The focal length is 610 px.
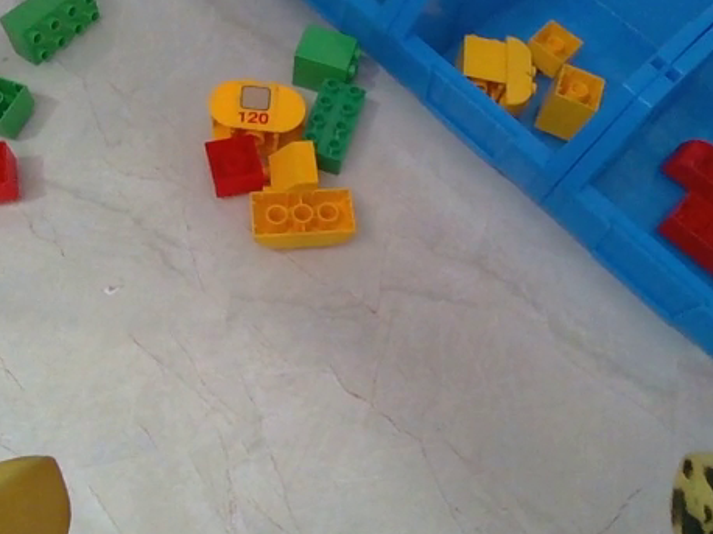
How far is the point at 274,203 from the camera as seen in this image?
1.275 ft

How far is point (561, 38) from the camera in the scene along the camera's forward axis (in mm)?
475

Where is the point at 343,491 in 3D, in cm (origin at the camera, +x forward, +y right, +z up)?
(34.2, -0.7, -12.5)

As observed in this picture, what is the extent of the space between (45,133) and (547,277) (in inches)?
13.77

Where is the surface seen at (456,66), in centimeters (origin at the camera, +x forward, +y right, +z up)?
(45.2, 7.5, 14.9)

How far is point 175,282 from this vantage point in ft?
1.235

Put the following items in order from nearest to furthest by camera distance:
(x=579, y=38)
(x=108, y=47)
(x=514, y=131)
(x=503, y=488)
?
1. (x=503, y=488)
2. (x=514, y=131)
3. (x=108, y=47)
4. (x=579, y=38)

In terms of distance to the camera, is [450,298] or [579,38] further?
[579,38]

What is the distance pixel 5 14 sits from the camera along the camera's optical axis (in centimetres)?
40.1

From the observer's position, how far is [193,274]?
1.246 feet

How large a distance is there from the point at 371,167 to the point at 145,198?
6.03 inches

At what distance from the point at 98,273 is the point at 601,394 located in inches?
12.65

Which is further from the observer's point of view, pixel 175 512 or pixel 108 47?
pixel 108 47

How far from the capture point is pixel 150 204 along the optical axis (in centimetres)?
39.5

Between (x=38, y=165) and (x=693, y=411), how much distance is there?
1.481 ft

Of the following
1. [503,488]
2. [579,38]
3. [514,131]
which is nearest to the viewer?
[503,488]

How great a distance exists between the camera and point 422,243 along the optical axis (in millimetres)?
411

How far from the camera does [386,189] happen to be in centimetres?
42.4

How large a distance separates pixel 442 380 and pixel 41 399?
23.0 cm

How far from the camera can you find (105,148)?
0.407 m

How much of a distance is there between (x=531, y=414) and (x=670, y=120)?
0.272m

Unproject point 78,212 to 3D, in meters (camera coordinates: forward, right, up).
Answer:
(0.386, -0.175, 0.035)

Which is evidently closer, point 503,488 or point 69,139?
point 503,488
